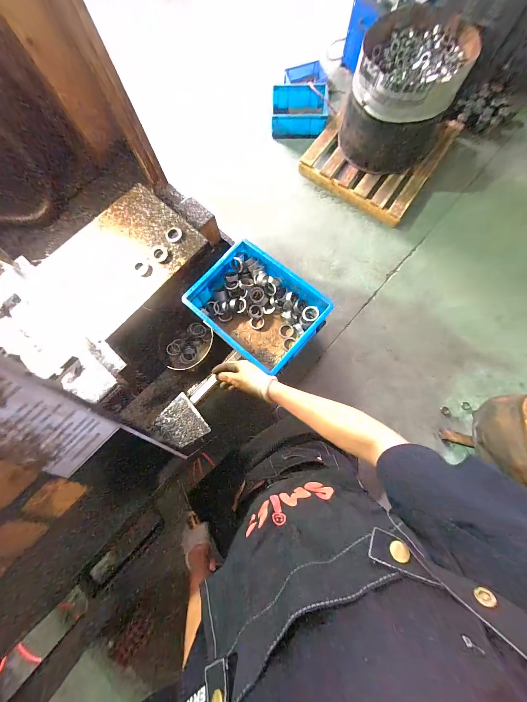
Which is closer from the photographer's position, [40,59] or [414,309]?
[40,59]

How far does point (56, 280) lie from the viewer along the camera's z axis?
68.4 centimetres

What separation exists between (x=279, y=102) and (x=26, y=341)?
85.51 inches

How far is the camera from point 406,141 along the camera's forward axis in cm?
139.9

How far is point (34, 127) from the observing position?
0.790 metres

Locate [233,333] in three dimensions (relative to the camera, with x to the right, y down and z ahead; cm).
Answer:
(-9.2, -5.3, 76.8)

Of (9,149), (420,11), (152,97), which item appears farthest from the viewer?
(152,97)

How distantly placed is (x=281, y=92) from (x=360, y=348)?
183.9 cm

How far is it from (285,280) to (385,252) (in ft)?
3.825

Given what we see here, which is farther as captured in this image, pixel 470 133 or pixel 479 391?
pixel 470 133

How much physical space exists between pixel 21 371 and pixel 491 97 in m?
2.704

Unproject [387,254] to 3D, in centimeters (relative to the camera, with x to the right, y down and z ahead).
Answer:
(78.1, -61.2, 154.9)

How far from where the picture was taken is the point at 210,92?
1.769 m

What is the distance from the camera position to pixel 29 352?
0.581 metres

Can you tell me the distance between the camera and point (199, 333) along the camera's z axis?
33.72 inches

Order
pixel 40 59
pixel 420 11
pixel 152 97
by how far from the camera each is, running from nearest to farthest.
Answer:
pixel 40 59, pixel 420 11, pixel 152 97

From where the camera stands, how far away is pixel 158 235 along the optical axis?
720mm

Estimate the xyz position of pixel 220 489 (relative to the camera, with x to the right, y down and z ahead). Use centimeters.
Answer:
(-11.1, 35.5, 63.0)

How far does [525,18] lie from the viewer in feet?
4.612

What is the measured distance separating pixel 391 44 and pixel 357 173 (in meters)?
0.569

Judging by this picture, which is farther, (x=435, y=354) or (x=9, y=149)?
(x=435, y=354)

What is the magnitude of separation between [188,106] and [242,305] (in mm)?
1812

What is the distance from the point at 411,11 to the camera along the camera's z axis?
1264mm
